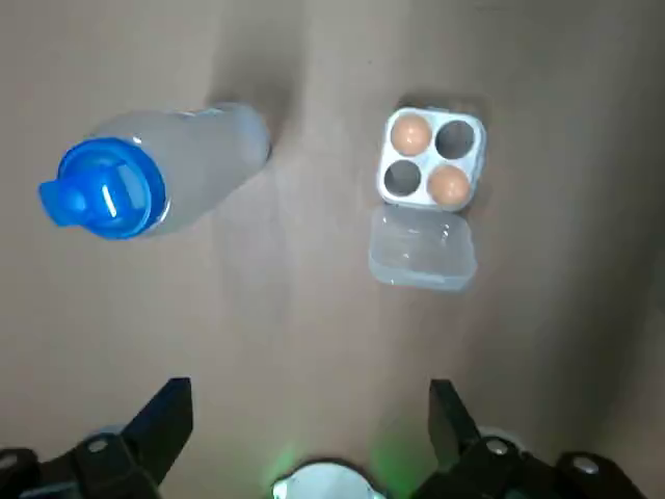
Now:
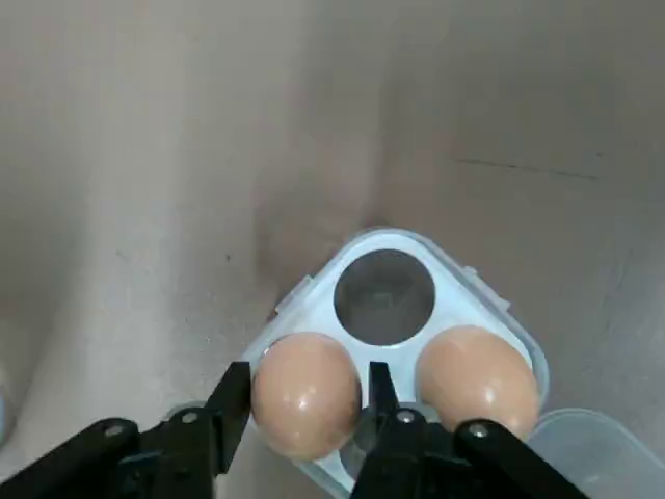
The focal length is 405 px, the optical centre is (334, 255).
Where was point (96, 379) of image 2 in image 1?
[308, 124]
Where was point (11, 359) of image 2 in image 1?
[270, 115]
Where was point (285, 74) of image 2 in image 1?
out of view
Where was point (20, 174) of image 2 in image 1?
[277, 24]
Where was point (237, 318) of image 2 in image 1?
[373, 89]
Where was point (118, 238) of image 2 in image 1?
[320, 53]
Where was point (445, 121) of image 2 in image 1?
out of view
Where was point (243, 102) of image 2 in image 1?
out of view
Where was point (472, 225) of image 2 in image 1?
[480, 36]
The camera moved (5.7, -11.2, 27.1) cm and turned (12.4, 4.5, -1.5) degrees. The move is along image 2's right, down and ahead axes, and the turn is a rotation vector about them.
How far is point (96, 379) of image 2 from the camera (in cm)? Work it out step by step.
Match in image 1: (308, 124)
Lens distortion: small
Corrected for the turn = (308, 124) rotated by (-12.4, -4.5, 1.5) degrees = (280, 214)
Shift in x = 280 - 96 = 184 px
Pixels from centre = 280 - 334 = -54 px
Depth = (focal length * move right - pixels from centre * move ahead) / shift = (405 * 5.7 - (-54) * 27.1) / 184 = (2308.5 - (-1463.4)) / 184 = 3771.9 / 184 = 20.5 cm
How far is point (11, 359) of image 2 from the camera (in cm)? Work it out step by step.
Match in image 1: (270, 115)
Lens distortion: small
Corrected for the turn = (270, 115) rotated by (-12.4, -4.5, 1.5) degrees = (243, 204)
Shift in x = 243 - 11 = 232 px
Pixels from centre = 243 - 334 = -91 px
Depth = (focal length * move right - pixels from centre * move ahead) / shift = (405 * 5.7 - (-91) * 27.1) / 232 = (2308.5 - (-2466.1)) / 232 = 4774.6 / 232 = 20.6 cm
